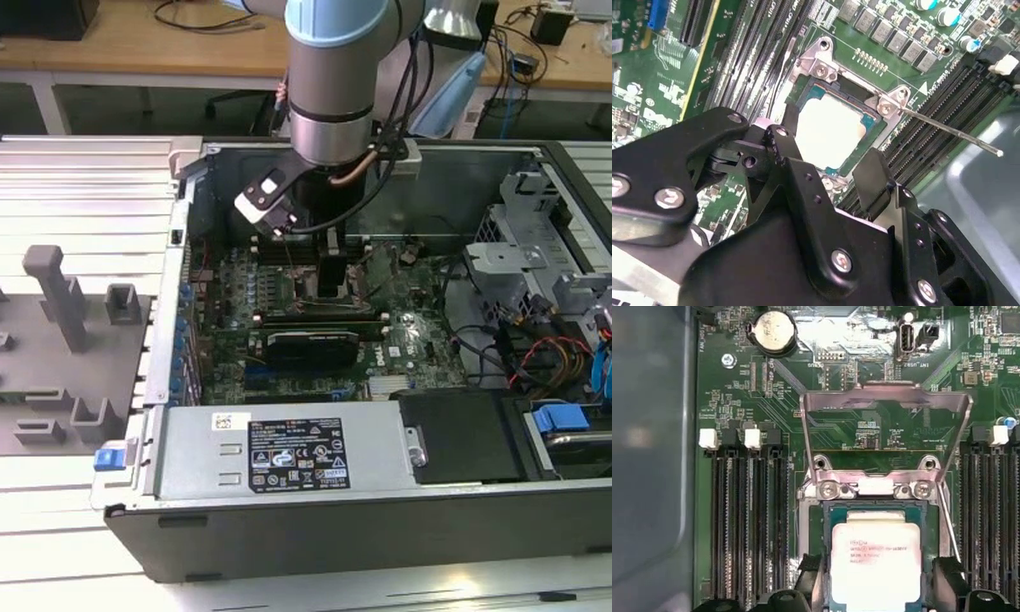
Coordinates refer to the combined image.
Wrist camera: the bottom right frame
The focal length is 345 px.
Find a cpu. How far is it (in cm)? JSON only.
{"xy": [875, 568], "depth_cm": 16.8}
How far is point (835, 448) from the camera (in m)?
0.178
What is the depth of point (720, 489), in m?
0.172
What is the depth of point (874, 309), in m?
0.181
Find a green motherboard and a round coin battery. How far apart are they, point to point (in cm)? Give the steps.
Green motherboard: pixel (1017, 363), depth ≈ 18.2 cm
Round coin battery: pixel (772, 334), depth ≈ 17.2 cm
Offset in the image plane ≈ 12.9 cm
Depth offset = 18.2 − 17.2 = 1.0 cm
Total distance = √(offset in the image plane² + depth offset²) = √(12.9² + 1.0²) = 12.9 cm
